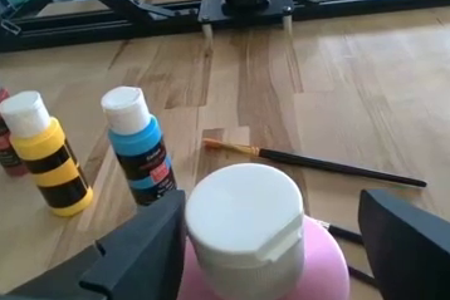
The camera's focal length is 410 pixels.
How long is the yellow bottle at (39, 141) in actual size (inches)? I'd put the yellow bottle at (39, 141) at 3.9 in.
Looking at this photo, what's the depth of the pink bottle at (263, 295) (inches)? The camera is 3.7 in from the pink bottle at (263, 295).
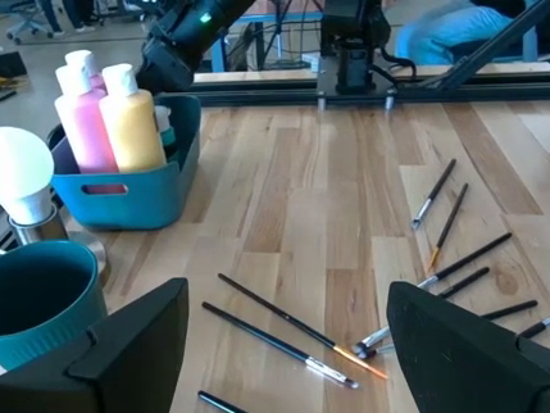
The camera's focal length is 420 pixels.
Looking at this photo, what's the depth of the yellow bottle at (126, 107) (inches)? The camera is 14.9 in from the yellow bottle at (126, 107).
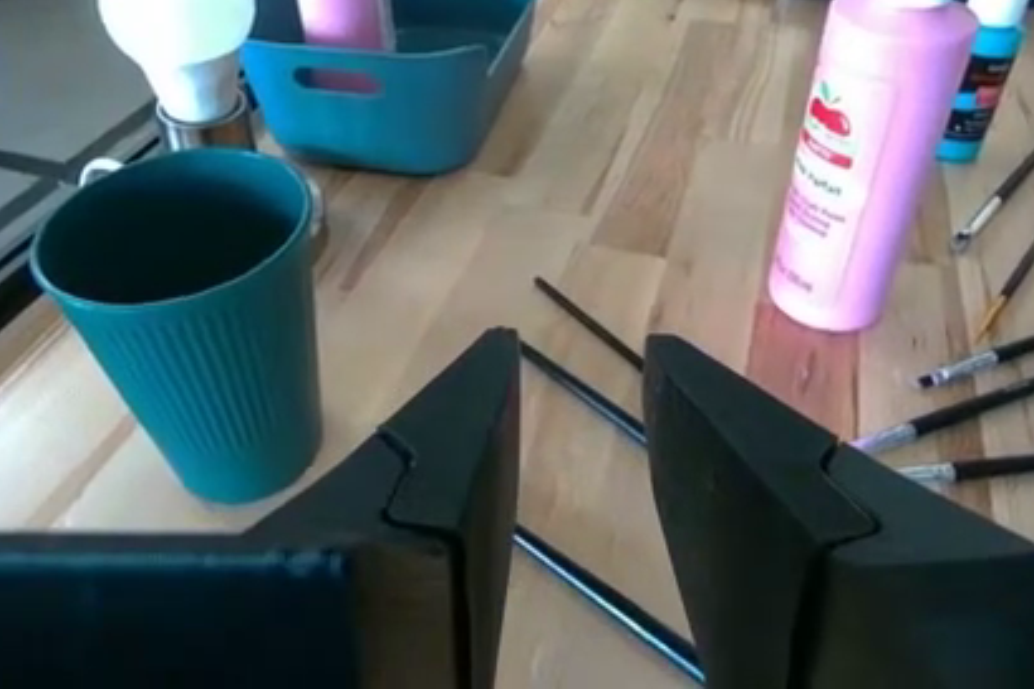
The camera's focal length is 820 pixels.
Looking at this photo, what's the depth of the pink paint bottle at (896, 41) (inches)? The camera is 10.6 in from the pink paint bottle at (896, 41).
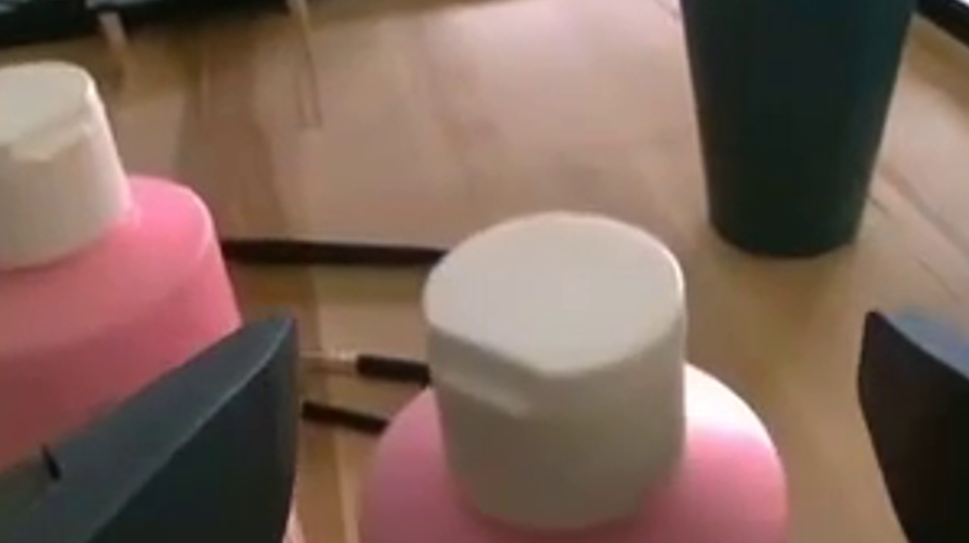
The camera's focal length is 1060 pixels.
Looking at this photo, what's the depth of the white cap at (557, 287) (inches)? The camera is 4.1 in from the white cap at (557, 287).
